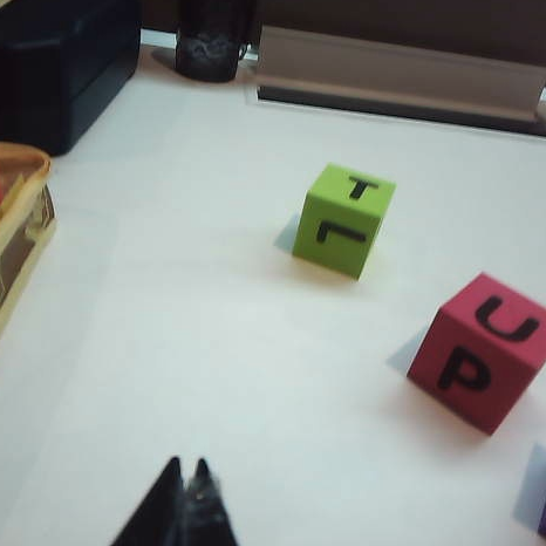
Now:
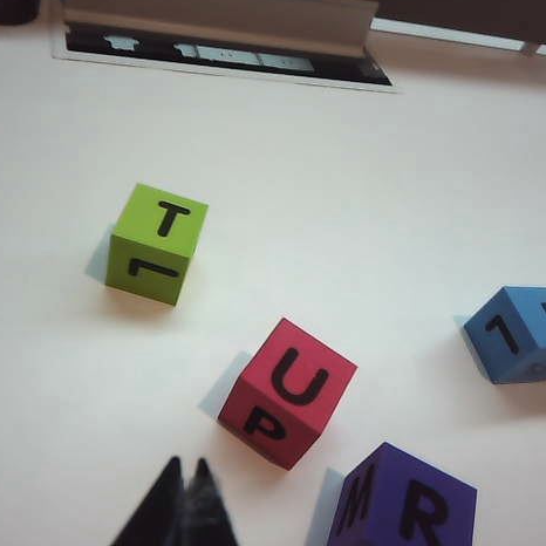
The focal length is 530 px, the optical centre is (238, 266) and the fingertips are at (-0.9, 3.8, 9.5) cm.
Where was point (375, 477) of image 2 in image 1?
out of view
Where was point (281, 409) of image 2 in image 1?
[489, 344]
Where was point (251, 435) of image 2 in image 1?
[446, 391]
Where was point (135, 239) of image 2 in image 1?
[328, 199]
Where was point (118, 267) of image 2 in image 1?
[307, 234]
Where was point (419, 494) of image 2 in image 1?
out of view
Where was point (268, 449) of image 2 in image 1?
[466, 408]
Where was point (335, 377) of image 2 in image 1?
out of view
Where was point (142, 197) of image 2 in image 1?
[332, 173]
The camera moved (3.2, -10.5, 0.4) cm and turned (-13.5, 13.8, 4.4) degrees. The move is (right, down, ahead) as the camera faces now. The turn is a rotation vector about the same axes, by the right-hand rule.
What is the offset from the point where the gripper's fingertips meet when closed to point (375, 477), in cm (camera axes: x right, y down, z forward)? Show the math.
Same point in image 1: out of view, so can't triangulate
Estimated depth ≈ 25.9 cm
Right of the camera = (x − centre x) × depth ÷ focal length = (375 − 238) × 25.9 ÷ 530 = 6.7 cm
Down from the camera = (y − centre y) × depth ÷ focal length = (477 − 266) × 25.9 ÷ 530 = 10.3 cm
From the fingertips = (right, down, depth) − fingertips = (6.7, 10.3, 25.9) − (-0.9, 3.8, 9.5) = (7.6, 6.5, 16.4) cm
Between the fingers? no
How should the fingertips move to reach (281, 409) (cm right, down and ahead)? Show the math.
Same point in image 1: (489, 344)
Lens distortion: small
With the camera's turn undone = (489, 344) rotated by (13.5, -13.8, -4.4) degrees = (346, 204)
Disparity in y = 204 − 409 = -205 px
Pixels from centre = 204 − 266 = -62 px
Depth = (focal length × move down − pixels from centre × move ahead) ÷ disparity = (530 × (-10.5) − (-62) × 0.4) ÷ (-205) = (-5565 − (-24.8)) ÷ (-205) = -5540.2 ÷ (-205) = 27.0 cm
Right of the camera = (x − centre x) × depth ÷ focal length = (281 − 238) × 27.0 ÷ 530 = 2.2 cm
Down from the camera = (y − centre y) × depth ÷ focal length = (409 − 266) × 27.0 ÷ 530 = 7.3 cm
From the fingertips = (right, down, depth) − fingertips = (2.2, 7.3, 27.0) − (-0.9, 3.8, 9.5) = (3.1, 3.5, 17.5) cm
Between the fingers? no
